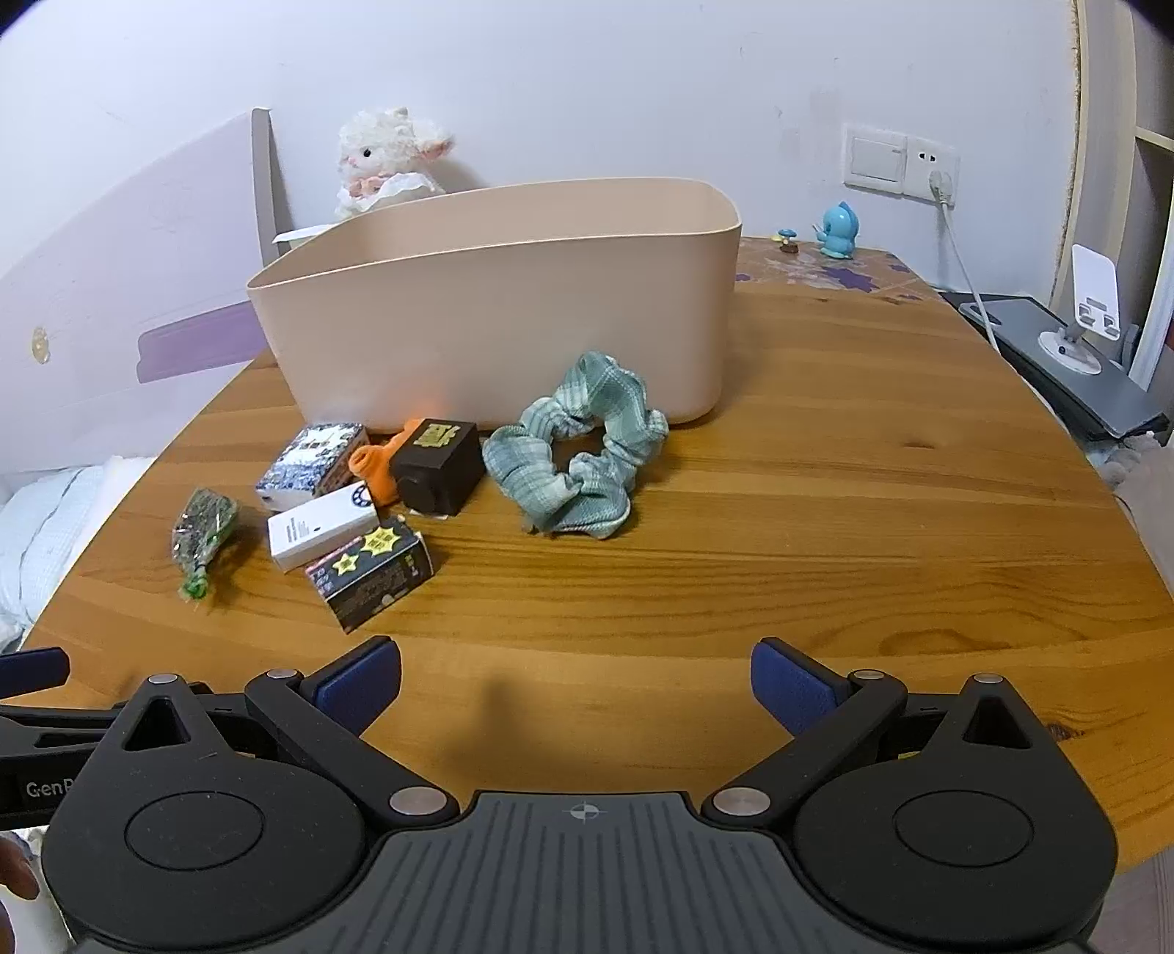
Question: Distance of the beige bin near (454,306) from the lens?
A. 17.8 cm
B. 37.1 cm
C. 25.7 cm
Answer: C

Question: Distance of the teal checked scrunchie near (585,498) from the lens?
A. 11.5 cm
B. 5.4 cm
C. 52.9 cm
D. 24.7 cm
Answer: D

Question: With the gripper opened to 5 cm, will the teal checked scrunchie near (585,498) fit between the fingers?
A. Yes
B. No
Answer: B

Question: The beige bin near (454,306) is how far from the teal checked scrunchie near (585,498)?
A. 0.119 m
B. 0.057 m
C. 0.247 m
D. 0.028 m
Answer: A

